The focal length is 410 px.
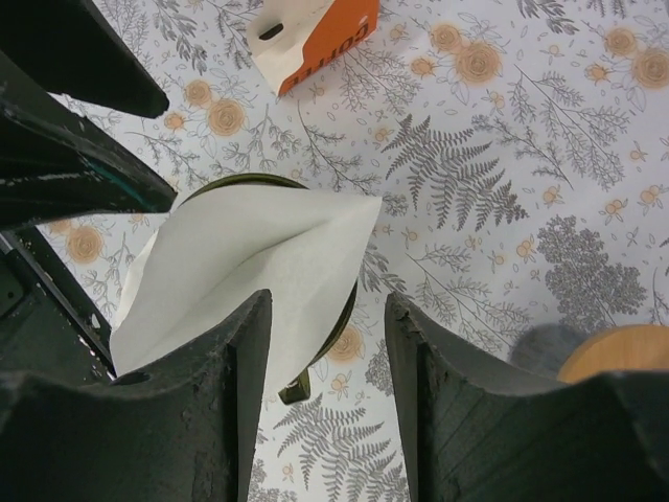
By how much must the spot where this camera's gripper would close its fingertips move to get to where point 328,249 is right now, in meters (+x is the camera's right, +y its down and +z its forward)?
(0.000, -0.019, 0.029)

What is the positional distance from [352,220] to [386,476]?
1.081 ft

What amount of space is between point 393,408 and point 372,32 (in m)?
0.383

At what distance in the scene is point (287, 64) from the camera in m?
0.425

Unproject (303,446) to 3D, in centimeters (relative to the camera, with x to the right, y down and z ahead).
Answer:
(-2.9, 19.4, 40.9)

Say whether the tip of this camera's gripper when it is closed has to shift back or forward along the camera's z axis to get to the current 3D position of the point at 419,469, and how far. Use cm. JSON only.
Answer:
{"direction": "back", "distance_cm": 5.5}

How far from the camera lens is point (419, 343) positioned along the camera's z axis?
0.095 meters

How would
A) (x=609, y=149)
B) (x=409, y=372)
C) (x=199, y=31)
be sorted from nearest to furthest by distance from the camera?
(x=409, y=372) < (x=609, y=149) < (x=199, y=31)

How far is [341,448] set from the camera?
1.333 feet

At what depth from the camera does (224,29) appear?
1.422ft

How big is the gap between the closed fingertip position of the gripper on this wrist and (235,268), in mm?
59

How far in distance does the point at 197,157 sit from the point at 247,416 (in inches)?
14.66

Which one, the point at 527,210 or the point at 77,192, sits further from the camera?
the point at 527,210

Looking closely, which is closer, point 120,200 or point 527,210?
point 120,200

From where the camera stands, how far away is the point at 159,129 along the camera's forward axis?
433 mm

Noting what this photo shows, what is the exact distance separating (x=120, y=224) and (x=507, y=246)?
0.399 m

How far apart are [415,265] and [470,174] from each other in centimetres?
10.7

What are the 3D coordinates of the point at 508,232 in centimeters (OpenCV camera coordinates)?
(17.4, -2.0, 40.5)

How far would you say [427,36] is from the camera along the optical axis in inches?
16.49

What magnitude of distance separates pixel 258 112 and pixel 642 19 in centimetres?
39.6

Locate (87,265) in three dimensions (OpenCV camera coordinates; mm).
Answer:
(-261, 13, 432)

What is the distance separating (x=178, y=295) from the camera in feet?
0.587

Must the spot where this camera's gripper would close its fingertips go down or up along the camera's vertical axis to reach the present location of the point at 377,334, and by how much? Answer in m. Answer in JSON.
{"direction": "down", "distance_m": 0.064}

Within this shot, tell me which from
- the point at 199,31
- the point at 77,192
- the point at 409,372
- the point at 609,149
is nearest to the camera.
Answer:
the point at 409,372

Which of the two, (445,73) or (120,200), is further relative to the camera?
(445,73)

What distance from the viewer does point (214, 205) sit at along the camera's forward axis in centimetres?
17.7

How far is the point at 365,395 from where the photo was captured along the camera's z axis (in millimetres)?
407
